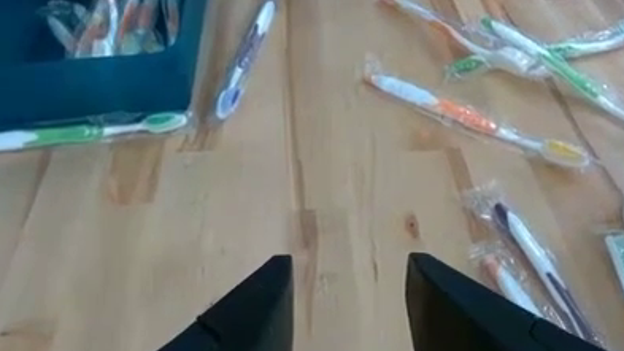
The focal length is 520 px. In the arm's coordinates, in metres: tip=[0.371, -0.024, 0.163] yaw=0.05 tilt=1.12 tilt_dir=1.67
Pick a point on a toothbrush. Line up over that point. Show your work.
Toothbrush: pixel (19, 140)
Spot straight below the gripper: below the picture
Gap right in the picture ~ -0.250 m
Gap up in the picture ~ 0.237 m
Picture right, in the arm's axes = (cos(yaw), sin(yaw)) = (cos(0.05), sin(0.05)) = (0.999, 0.050)
Picture up, in the arm's axes = (-sin(yaw), cos(yaw)) = (-0.050, 0.999)
Move = gap right * picture right + gap up * picture up = -0.250 * (0.999, 0.050) + 0.237 * (-0.050, 0.999) = (-0.262, 0.224) m
Goal = tip + move = (0.371, -0.024) + (-0.262, 0.224) = (0.109, 0.200) m
Distance to move = sqrt((-0.262)**2 + 0.224**2) = 0.345 m
Lined up before moving (within 0.02 m)? 0.345 >= 0.02, so no
